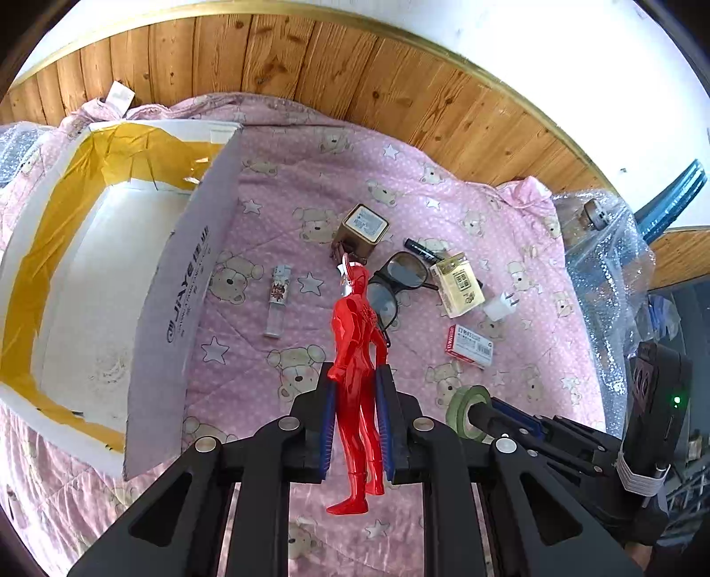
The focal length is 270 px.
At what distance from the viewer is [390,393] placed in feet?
0.317

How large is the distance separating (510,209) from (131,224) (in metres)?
0.654

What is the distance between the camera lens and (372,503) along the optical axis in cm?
22.3

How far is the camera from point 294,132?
355 millimetres

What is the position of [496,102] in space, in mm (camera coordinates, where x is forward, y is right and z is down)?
(315, 231, -326)

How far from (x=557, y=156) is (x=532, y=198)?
4.43 inches

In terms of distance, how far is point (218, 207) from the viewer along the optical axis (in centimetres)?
22.4

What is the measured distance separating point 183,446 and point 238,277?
186 millimetres

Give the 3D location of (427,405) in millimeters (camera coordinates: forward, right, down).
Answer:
(287, 82, 118)

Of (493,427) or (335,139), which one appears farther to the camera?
(335,139)

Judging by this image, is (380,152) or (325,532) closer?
(325,532)

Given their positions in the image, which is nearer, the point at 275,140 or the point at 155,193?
the point at 155,193

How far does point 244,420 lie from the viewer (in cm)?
22.4

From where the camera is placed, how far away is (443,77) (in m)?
0.292

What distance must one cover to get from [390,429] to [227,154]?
0.245m

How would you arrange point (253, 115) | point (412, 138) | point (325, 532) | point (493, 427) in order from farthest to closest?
point (412, 138), point (253, 115), point (325, 532), point (493, 427)

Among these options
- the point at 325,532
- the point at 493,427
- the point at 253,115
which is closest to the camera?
the point at 493,427

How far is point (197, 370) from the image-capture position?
0.226 meters

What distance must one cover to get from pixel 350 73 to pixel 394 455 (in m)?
0.446

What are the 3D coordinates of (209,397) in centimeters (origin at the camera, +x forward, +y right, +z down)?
(22.1, -13.8, 9.1)

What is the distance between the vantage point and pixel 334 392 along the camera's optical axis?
10.2cm

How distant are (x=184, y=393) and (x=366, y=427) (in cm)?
19.2

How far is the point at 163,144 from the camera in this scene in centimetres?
21.0
